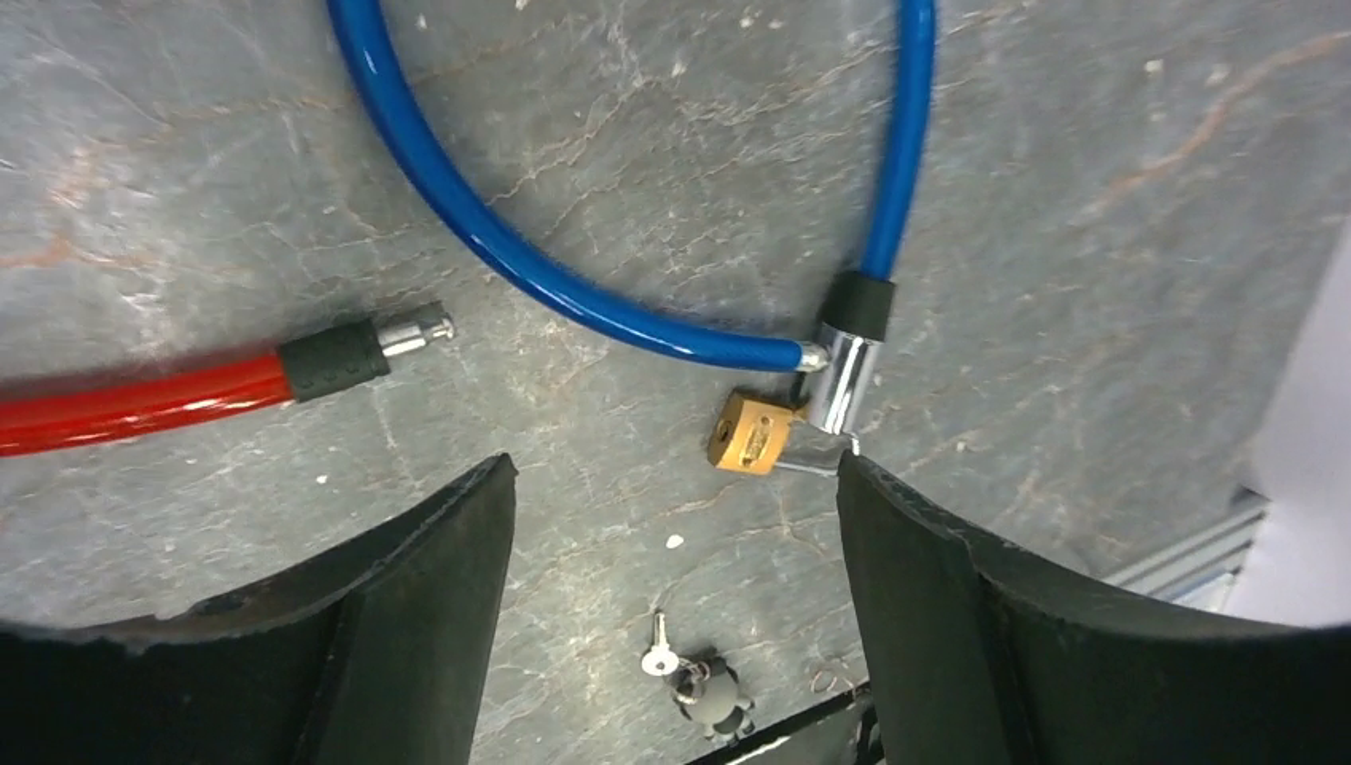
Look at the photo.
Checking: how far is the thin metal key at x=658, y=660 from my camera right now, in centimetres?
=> 31.0 centimetres
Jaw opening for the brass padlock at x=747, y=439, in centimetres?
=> 2.8 centimetres
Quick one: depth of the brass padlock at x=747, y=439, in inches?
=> 10.4 inches
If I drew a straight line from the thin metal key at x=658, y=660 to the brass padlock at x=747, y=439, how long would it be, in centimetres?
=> 11.8 centimetres
